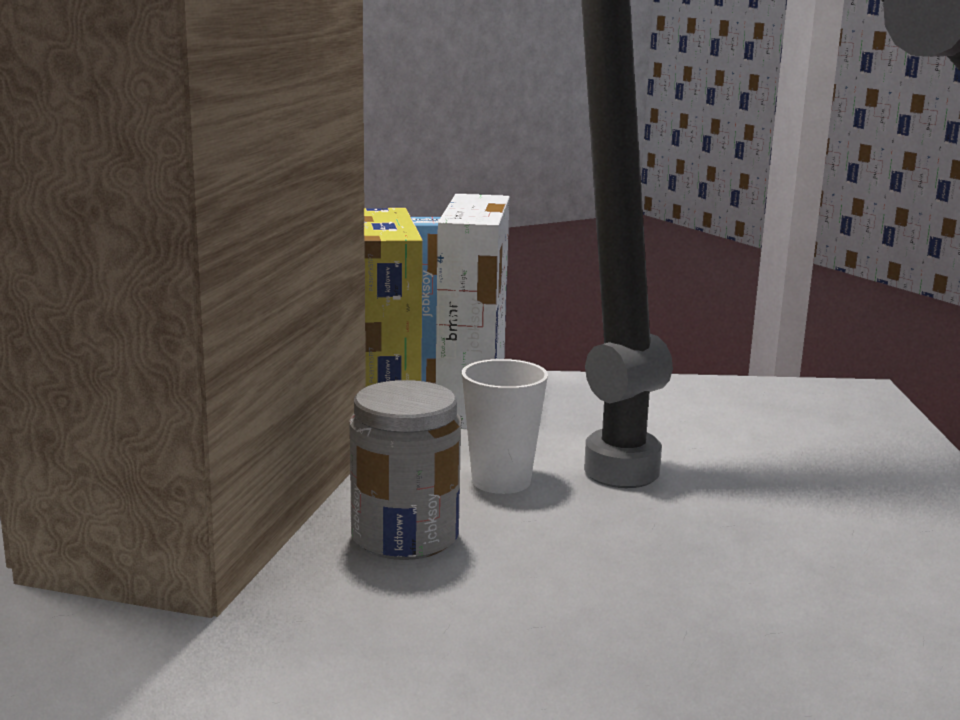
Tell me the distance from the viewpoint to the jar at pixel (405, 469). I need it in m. 0.895m.
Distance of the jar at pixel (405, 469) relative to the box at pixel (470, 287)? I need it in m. 0.297m or so.
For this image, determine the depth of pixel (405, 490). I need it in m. It's about 0.901m away.
